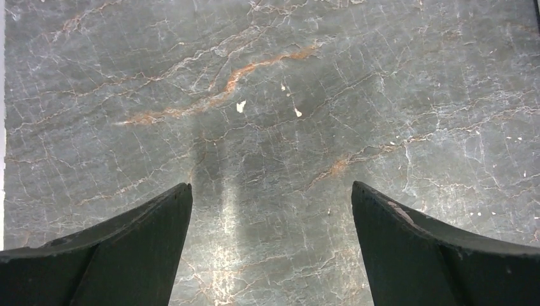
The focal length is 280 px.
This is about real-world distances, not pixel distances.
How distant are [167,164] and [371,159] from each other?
0.558 ft

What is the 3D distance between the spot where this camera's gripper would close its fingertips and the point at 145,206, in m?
0.064

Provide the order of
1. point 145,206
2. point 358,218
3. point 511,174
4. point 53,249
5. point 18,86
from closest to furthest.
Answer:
point 53,249
point 145,206
point 358,218
point 18,86
point 511,174

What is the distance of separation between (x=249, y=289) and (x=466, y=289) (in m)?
0.196

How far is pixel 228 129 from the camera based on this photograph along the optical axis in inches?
8.88

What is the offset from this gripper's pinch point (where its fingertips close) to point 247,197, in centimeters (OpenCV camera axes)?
(-2.0, 1.7, 7.7)

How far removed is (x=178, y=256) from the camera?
12.7 cm

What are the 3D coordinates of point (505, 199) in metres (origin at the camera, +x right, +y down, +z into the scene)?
(0.207, 0.041, 0.244)

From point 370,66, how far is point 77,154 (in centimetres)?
25.1

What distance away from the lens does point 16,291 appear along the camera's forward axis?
52mm

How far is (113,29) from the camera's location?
0.218 meters

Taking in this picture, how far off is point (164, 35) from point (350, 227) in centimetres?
22.1

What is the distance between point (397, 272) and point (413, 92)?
0.189 metres

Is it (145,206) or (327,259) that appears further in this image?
(327,259)

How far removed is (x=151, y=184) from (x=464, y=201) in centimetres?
26.8

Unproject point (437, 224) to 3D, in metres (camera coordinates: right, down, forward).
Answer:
(0.054, 0.023, 0.090)

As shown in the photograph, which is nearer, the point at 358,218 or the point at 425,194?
the point at 358,218

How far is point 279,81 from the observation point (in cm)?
22.9

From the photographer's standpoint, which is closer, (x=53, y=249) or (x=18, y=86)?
(x=53, y=249)

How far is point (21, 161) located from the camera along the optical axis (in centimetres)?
21.3

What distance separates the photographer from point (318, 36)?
0.758ft

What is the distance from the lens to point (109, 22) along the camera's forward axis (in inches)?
8.59

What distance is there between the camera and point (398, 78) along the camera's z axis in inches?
9.30

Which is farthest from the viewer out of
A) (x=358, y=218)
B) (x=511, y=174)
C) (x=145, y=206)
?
(x=511, y=174)

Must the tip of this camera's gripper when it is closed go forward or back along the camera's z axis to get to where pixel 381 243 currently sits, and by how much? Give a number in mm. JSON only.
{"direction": "back", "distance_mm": 43}

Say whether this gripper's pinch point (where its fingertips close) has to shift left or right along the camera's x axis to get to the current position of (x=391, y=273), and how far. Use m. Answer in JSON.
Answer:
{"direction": "right", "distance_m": 0.044}

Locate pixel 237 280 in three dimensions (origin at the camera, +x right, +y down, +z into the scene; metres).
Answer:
(-0.030, 0.105, 0.226)
